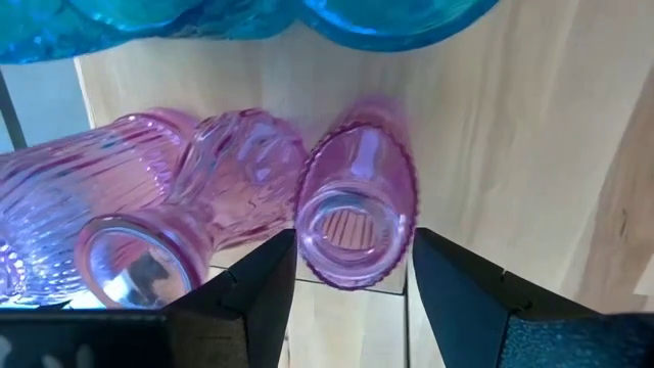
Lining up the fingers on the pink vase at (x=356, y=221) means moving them 0.001 meters to the left and 0.008 meters up.
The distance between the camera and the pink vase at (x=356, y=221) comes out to 0.108 meters.
